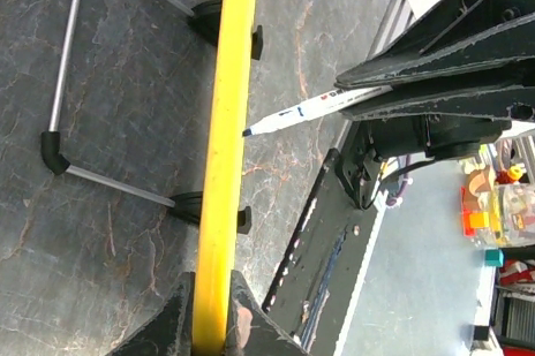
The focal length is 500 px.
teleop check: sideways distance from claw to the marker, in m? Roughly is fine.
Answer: Right 0.06 m
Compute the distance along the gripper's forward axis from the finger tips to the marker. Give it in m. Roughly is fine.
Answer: 0.12 m
